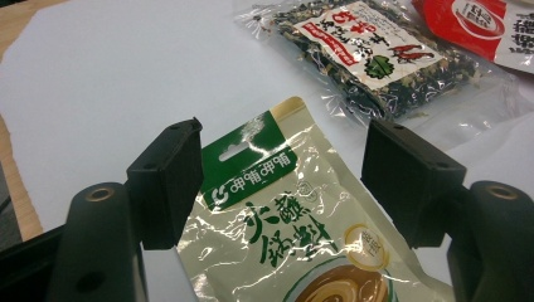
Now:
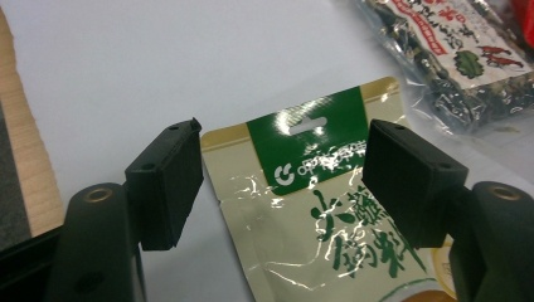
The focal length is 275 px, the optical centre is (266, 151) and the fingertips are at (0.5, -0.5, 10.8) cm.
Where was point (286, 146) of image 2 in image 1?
[219, 170]
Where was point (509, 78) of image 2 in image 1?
[419, 70]
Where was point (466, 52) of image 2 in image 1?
[377, 56]
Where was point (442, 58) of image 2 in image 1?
[353, 67]
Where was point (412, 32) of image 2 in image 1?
[324, 51]
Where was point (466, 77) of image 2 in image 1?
[376, 78]
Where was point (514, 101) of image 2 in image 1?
[426, 88]
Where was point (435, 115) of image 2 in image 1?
[350, 117]
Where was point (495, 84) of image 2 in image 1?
[405, 78]
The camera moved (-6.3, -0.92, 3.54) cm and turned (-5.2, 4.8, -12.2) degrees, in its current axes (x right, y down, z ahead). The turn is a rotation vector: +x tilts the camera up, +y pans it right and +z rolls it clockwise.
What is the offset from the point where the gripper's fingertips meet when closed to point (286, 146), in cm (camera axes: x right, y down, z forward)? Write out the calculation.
In image 1: (219, 170)
Lens distortion: small
Corrected for the turn = (219, 170) rotated by (5.2, -4.8, 12.2) degrees = (195, 132)
Disparity in x = 195 - 286 = -91 px
Pixels from centre = 195 - 266 = -71 px
Depth = (focal length * move right - pixels from centre * move ahead) / disparity = (275 * (-6.3) - (-71) * 3.54) / (-91) = (-1732.5 - (-251.34)) / (-91) = -1481.16 / (-91) = 16.3 cm
Right of the camera = (x - centre x) * depth / focal length = (286 - 266) * 16.3 / 275 = 1.2 cm
Down from the camera = (y - centre y) * depth / focal length = (146 - 151) * 16.3 / 275 = -0.3 cm
From the fingertips = (right, down, depth) - fingertips = (1.2, -0.3, 16.3) - (0.5, -0.5, 10.8) = (0.7, 0.2, 5.5) cm
If I closed now, would that point be between the fingertips? no
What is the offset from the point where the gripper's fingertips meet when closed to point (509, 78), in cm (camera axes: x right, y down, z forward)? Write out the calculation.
In image 1: (419, 70)
Lens distortion: small
Corrected for the turn = (419, 70) rotated by (5.2, -4.8, 12.2) degrees = (409, 78)
Disparity in x = 409 - 509 = -100 px
Pixels from centre = 409 - 266 = 143 px
Depth = (focal length * move right - pixels from centre * move ahead) / disparity = (275 * (-6.3) - 143 * 3.54) / (-100) = (-1732.5 - 506.22) / (-100) = -2238.72 / (-100) = 22.4 cm
Right of the camera ≈ 20.0 cm
Down from the camera ≈ -6.0 cm
From the fingertips = (right, down, depth) - fingertips = (20.0, -6.0, 22.4) - (0.5, -0.5, 10.8) = (19.5, -5.5, 11.6) cm
If I closed now, would that point be between the fingertips? no
